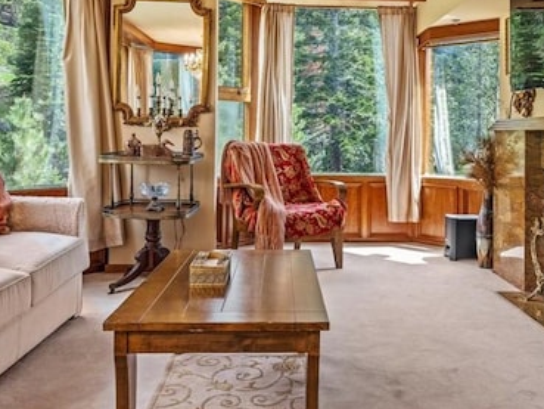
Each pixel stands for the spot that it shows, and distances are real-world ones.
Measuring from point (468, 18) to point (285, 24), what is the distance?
174 centimetres

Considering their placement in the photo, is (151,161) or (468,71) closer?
(151,161)

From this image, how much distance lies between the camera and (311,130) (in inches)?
222

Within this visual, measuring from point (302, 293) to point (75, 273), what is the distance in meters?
1.68

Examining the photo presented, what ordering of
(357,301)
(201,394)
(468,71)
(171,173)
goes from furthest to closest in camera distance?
(468,71)
(171,173)
(357,301)
(201,394)

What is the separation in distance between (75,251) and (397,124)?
11.1 feet

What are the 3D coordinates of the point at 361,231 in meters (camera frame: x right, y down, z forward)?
(0.92, 0.27, 5.64)

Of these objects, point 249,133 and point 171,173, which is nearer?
point 171,173

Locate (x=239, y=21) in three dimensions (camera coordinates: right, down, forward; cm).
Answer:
(-31, -177, 528)

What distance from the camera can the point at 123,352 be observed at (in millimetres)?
1721

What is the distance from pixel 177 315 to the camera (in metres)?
1.77

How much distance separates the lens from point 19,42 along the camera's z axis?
401cm

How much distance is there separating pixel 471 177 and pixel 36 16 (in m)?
3.63

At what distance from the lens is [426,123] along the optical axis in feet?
18.2

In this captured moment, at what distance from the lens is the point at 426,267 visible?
456 centimetres

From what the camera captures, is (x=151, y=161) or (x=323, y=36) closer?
(x=151, y=161)

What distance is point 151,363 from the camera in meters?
2.64

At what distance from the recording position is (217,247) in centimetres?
493

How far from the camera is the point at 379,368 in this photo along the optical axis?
258 cm

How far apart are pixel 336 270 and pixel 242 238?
4.10 feet

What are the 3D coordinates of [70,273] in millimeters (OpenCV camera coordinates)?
(-1081, 366, 3093)

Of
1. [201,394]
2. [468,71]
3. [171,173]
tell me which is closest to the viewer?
[201,394]

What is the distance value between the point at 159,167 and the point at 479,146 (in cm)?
262
